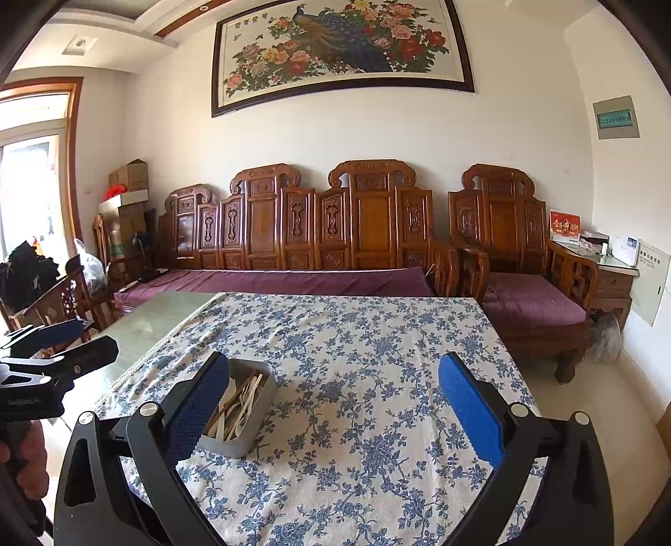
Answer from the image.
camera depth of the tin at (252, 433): 0.37 meters
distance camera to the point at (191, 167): 1.66 meters
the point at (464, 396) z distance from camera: 0.09 meters
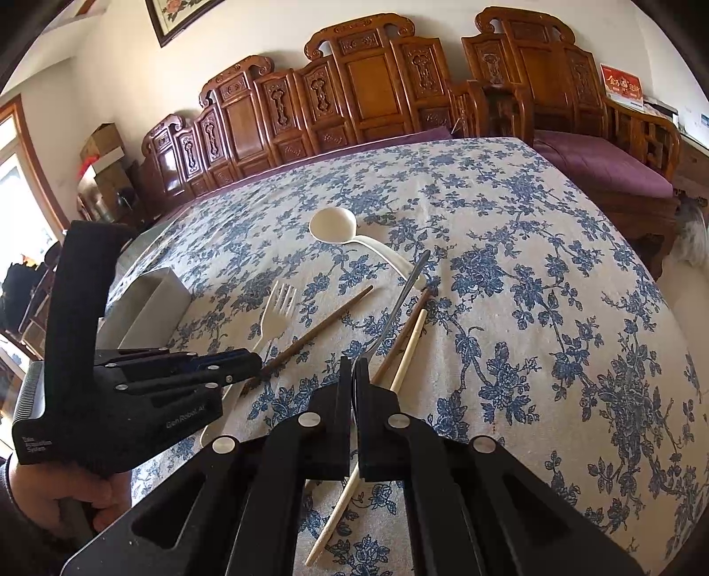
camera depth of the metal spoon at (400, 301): 0.22 meters
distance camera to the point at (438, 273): 0.23 meters
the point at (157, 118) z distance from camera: 1.20 meters
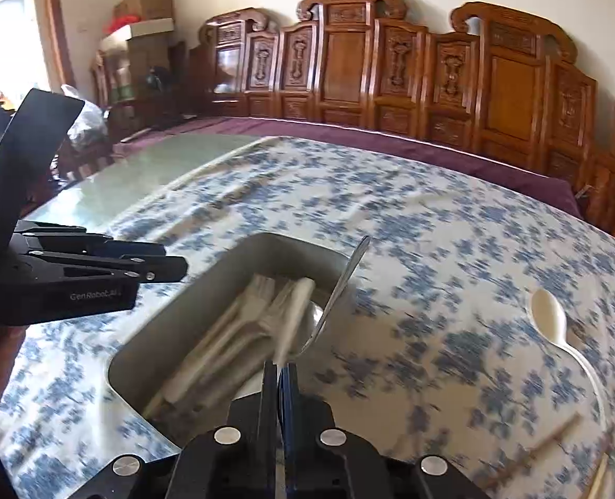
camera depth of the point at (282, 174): 0.58 meters
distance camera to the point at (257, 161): 0.65 meters
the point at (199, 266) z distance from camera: 0.37 meters
